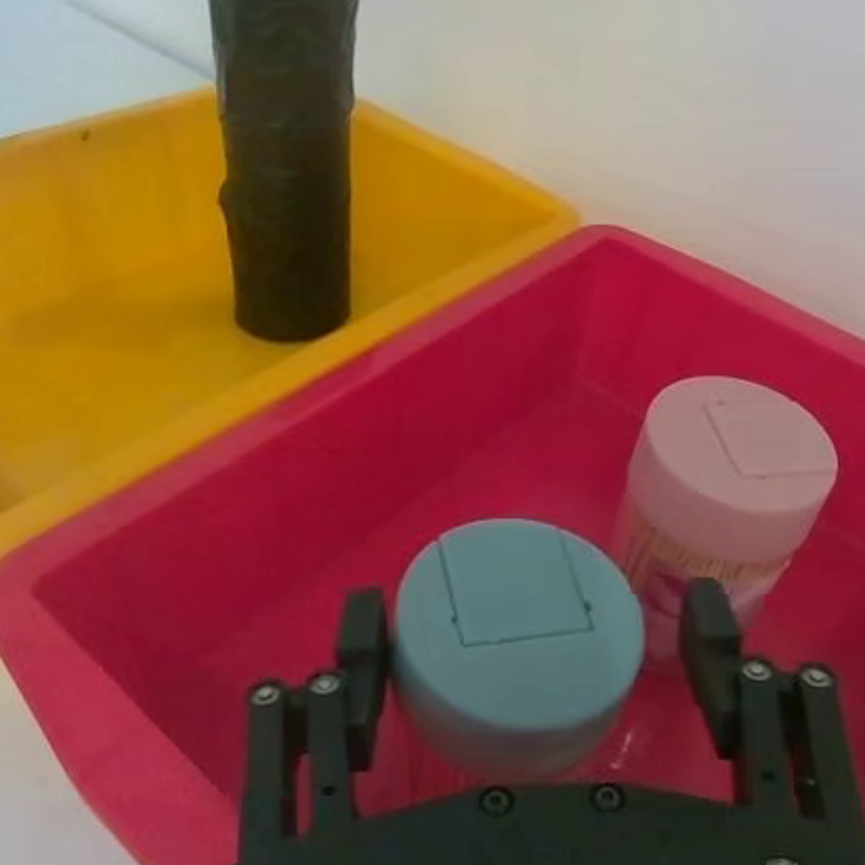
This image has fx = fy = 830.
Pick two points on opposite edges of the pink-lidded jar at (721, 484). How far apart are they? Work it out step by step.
Physical size ≈ 7.4 cm
Opposite edges: (649, 630), (769, 390)
Size in the image = sqrt((769 - 649)^2 + (630 - 390)^2) = 268 px
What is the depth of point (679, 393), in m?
0.219
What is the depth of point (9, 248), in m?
0.310
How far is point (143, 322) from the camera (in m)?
0.331
